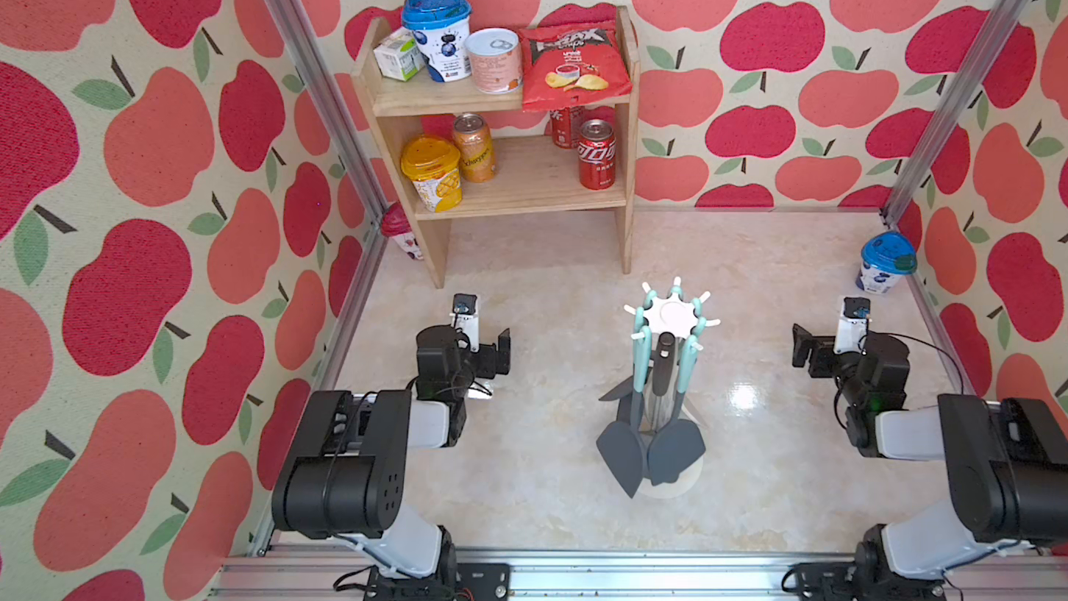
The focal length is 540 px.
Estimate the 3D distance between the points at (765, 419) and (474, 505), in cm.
49.9
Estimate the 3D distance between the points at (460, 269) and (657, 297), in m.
0.653
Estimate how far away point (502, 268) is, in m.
1.131
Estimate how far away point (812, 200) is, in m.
1.258
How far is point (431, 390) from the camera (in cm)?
75.2
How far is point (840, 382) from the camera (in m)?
0.824
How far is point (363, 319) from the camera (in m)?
1.064
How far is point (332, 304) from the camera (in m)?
1.086
